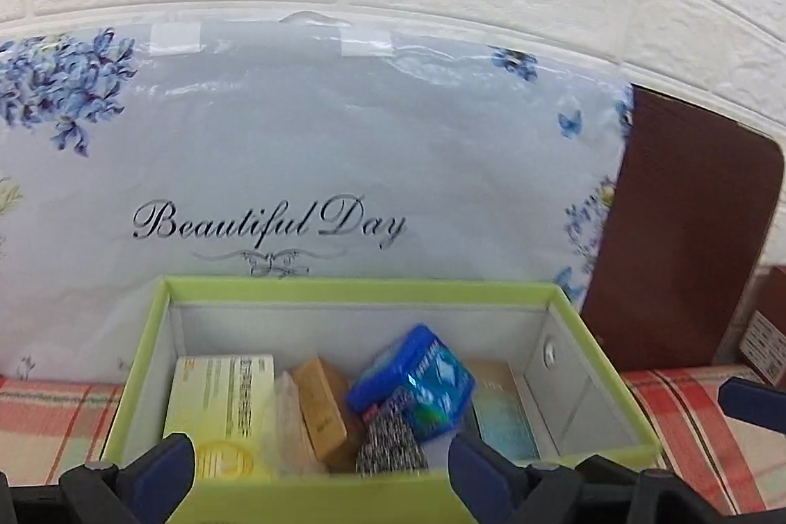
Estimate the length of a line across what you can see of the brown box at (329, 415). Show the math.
Physical size ≈ 2.9 cm
Endpoints: (305, 423), (348, 409)
Size in the image = sqrt((348 - 305)^2 + (423 - 409)^2) = 45 px
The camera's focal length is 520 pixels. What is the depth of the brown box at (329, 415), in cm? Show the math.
Depth = focal length * physical size / size in the image = 520 * 2.9 / 45 = 33.5 cm
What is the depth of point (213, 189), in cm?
30.2
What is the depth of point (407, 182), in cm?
30.8
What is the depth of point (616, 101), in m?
0.28
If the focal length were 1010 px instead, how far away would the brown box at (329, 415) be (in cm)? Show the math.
Depth = focal length * physical size / size in the image = 1010 * 2.9 / 45 = 65.1 cm
